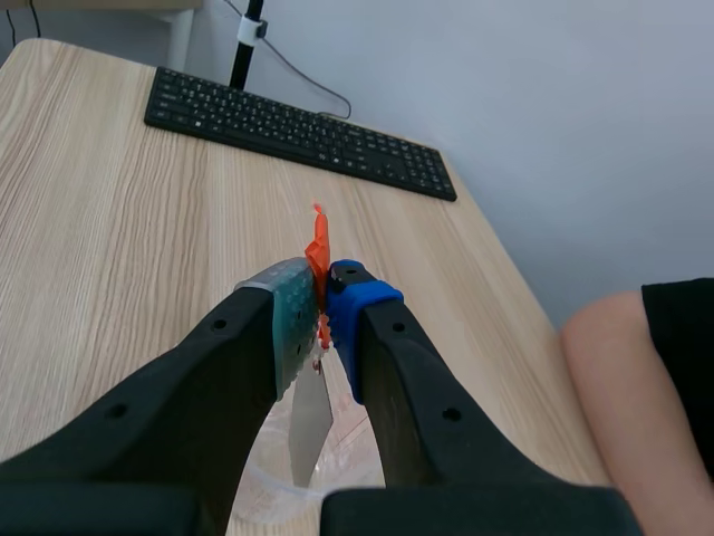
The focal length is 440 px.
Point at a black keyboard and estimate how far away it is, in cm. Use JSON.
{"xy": [299, 133], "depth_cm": 56.6}
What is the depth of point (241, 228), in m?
0.42
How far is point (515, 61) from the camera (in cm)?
63.9
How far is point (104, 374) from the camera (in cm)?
27.4
